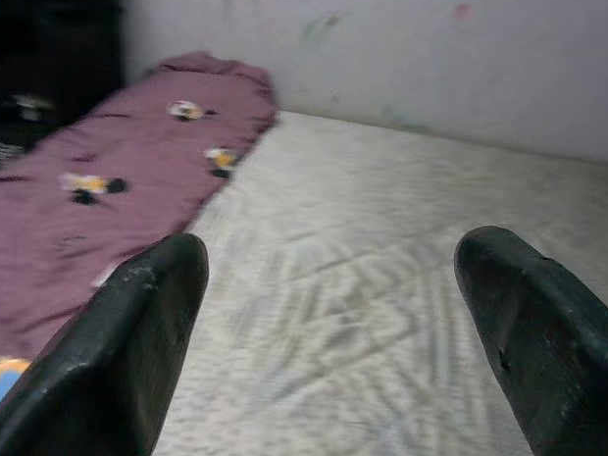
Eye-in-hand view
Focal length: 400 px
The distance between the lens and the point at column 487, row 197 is 98.1 centimetres.
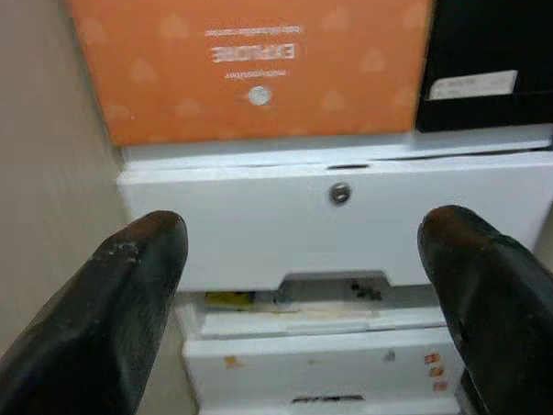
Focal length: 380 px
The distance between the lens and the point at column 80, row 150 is 31.2 centimetres.
